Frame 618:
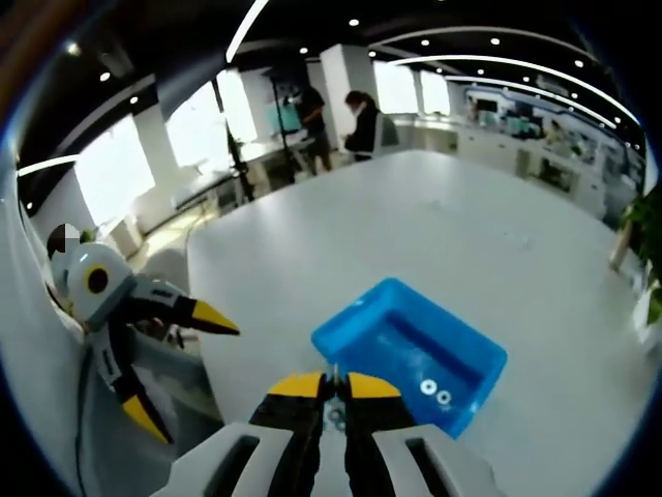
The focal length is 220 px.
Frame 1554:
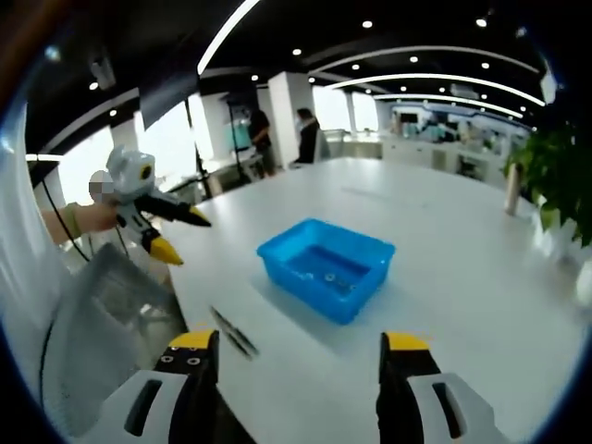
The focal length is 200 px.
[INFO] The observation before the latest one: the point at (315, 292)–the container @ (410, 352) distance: 16.8 centimetres.
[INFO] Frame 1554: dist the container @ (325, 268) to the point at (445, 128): 526.6 centimetres.
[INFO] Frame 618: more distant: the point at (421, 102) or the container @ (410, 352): The point at (421, 102).
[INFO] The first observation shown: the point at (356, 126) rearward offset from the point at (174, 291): 135.8 centimetres.
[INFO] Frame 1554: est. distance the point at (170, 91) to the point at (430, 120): 526.0 centimetres.
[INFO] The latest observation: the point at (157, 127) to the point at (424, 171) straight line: 438.8 centimetres.
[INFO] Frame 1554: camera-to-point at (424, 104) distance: 334.4 centimetres.
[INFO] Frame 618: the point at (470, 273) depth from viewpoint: 30.9 centimetres.
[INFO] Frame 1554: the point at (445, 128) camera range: 318.5 centimetres.
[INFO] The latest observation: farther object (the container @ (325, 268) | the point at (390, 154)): The point at (390, 154).
